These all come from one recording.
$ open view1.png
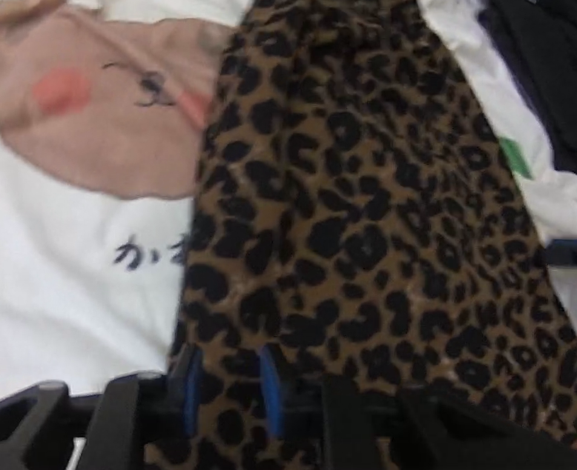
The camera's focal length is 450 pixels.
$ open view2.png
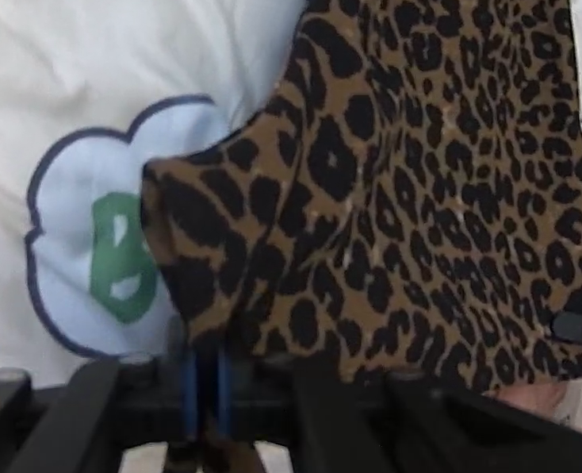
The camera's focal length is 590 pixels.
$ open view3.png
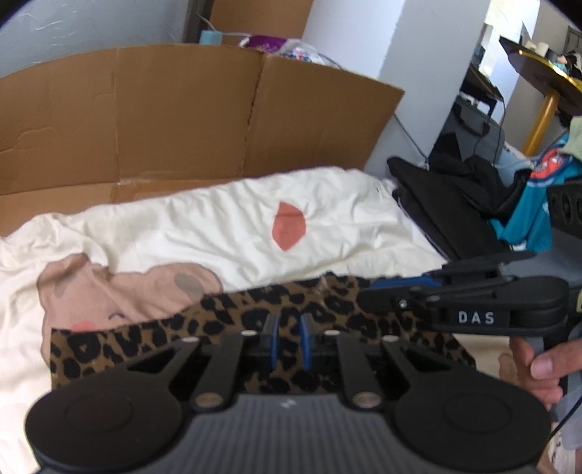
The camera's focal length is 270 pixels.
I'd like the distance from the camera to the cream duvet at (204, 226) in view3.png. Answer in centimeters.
30.3 centimeters

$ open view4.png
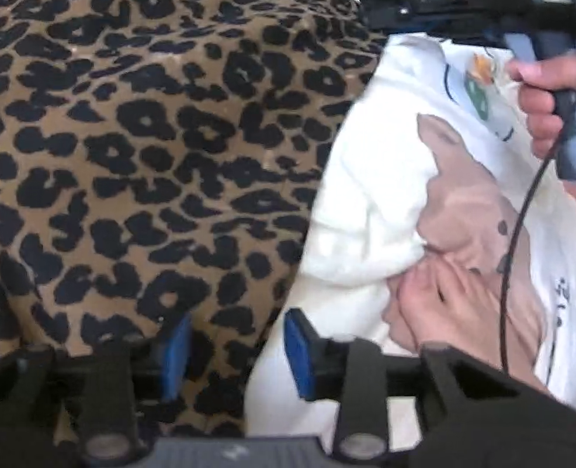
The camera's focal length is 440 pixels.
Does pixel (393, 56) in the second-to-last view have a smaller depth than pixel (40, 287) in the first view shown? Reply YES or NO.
NO

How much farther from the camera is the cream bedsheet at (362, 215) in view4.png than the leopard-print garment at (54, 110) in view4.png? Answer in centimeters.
7.7 centimeters

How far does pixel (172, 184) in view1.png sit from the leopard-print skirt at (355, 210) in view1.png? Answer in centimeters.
11.2 centimeters

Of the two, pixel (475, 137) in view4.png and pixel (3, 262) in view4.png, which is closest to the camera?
Pixel (3, 262) in view4.png

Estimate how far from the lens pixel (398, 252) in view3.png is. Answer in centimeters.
35.6 centimeters

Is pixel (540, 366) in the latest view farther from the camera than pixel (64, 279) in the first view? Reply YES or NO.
YES

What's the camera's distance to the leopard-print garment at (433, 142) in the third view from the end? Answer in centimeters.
33.0 centimeters

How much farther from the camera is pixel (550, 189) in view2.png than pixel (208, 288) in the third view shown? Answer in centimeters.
16.1 centimeters

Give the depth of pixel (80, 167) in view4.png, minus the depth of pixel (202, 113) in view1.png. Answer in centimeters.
-8.9 centimeters

